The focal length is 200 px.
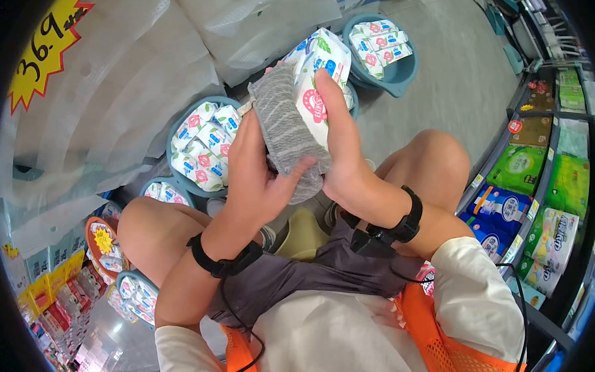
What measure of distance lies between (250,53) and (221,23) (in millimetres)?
159

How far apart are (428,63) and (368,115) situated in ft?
1.55

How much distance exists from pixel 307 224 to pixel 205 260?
44.3 centimetres

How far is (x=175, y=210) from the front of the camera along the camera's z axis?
1.020ft

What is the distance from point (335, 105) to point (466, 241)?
0.26 meters

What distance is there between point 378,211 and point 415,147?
7.07 inches

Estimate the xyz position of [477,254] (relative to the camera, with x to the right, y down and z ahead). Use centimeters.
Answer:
(24.2, 9.4, 18.2)

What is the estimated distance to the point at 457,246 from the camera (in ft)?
0.68

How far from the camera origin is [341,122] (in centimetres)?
17.8

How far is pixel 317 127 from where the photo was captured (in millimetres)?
175

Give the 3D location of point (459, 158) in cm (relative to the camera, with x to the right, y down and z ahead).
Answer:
(26.1, -4.5, 25.1)

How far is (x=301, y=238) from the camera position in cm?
60.4

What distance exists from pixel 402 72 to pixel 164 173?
955mm

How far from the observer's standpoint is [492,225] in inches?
20.51

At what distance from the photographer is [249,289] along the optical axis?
14.33 inches

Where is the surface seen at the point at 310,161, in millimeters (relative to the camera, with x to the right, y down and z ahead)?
(12, -21, 176)

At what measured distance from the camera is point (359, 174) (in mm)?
194

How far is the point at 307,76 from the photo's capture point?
0.579ft
